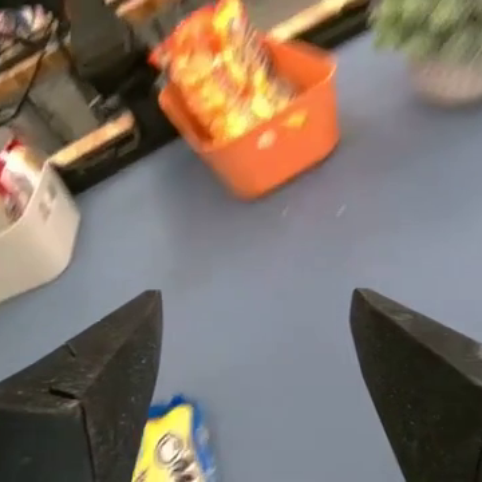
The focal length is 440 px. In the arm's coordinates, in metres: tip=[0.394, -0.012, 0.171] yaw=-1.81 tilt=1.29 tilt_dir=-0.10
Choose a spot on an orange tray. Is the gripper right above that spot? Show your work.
Orange tray: pixel (272, 154)
Going straight down, the gripper lands: below the picture
Error right in the picture ~ -0.016 m
Error up in the picture ~ 0.274 m
Picture right, in the arm's axes = (cos(yaw), sin(yaw)) = (cos(-1.81), sin(-1.81)) = (-0.237, -0.972)
Picture up, in the arm's axes = (-sin(yaw), cos(yaw)) = (0.972, -0.237)
Move = error right * picture right + error up * picture up = -0.016 * (-0.237, -0.972) + 0.274 * (0.972, -0.237) = (0.270, -0.049) m
Target = tip + move = (0.394, -0.012) + (0.270, -0.049) = (0.664, -0.061) m
Distance to move = sqrt(0.270**2 + (-0.049)**2) = 0.274 m
Lined up (within 0.02 m)? 0.274 >= 0.02, so no
